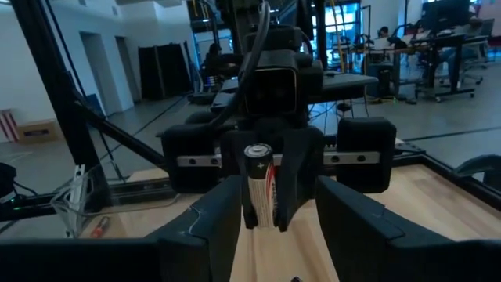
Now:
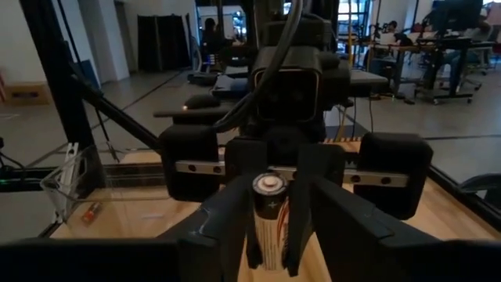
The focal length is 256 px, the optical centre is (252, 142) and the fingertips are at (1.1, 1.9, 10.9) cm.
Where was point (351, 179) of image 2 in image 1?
[332, 160]
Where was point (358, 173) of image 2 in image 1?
[336, 154]
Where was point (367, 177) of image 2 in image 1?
[345, 156]
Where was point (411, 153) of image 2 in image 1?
[378, 132]
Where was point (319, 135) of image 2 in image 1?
[302, 124]
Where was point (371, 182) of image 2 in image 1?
[348, 160]
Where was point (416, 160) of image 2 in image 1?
[383, 138]
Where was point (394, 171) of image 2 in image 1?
[368, 150]
